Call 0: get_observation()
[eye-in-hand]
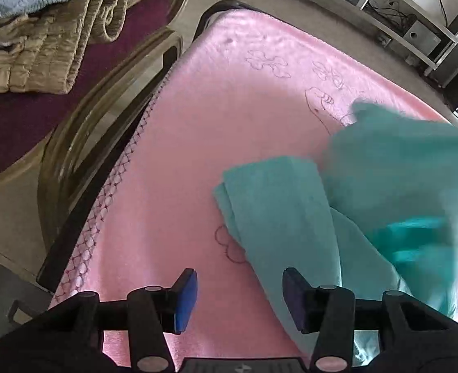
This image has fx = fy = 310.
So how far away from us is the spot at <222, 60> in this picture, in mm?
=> 354
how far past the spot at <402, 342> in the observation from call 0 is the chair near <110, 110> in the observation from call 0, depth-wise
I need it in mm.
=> 195
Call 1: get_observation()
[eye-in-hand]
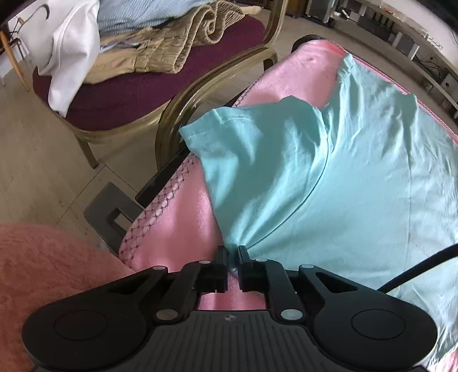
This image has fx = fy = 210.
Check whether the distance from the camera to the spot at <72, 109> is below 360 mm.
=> Yep.
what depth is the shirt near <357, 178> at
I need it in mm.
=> 196
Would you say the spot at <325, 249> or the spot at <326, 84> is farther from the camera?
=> spot at <326, 84>
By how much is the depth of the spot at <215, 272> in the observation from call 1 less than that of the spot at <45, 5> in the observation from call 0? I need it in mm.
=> 72
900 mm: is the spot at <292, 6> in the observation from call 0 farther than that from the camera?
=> Yep.
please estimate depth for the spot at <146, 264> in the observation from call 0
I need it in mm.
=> 188
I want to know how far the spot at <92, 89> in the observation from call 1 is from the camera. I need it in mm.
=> 155
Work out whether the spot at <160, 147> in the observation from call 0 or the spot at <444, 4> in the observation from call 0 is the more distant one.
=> spot at <444, 4> in the observation from call 0
